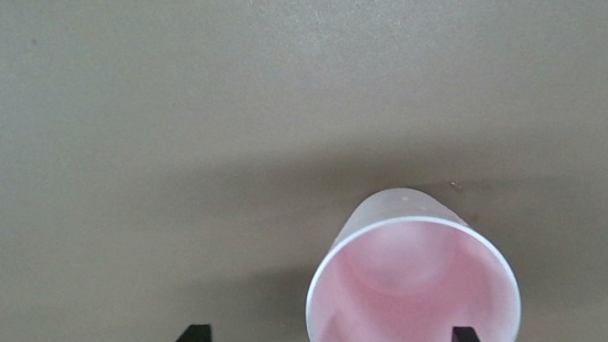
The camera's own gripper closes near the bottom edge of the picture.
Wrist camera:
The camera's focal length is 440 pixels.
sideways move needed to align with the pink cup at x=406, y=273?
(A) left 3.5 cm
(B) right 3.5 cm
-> B
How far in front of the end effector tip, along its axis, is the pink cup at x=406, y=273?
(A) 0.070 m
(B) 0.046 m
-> A
